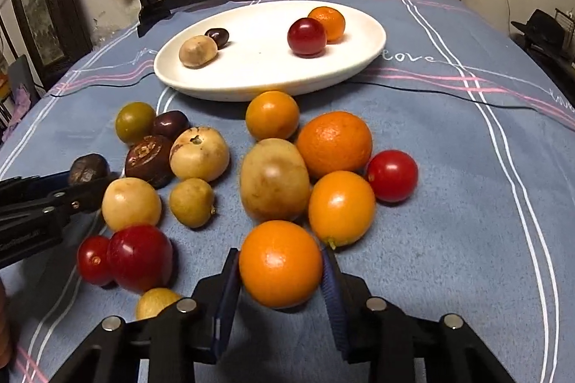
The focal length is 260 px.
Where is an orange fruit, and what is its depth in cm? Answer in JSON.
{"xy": [280, 258], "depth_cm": 10.0}
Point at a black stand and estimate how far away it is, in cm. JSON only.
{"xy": [154, 11], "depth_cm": 46.2}
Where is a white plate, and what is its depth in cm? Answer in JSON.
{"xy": [258, 61], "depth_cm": 25.8}
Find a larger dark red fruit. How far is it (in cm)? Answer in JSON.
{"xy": [140, 252], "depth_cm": 11.0}
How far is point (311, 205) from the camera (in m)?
0.127
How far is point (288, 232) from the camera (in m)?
0.106
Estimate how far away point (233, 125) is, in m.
0.204
